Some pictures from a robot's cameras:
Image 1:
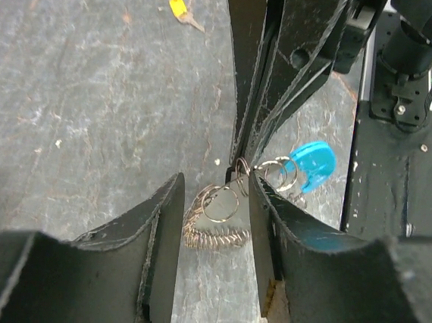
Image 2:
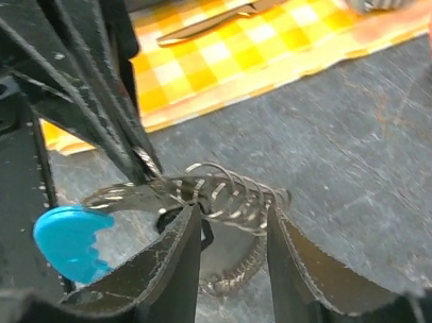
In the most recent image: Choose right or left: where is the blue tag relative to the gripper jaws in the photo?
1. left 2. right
1

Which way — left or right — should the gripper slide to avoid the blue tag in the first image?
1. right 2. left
2

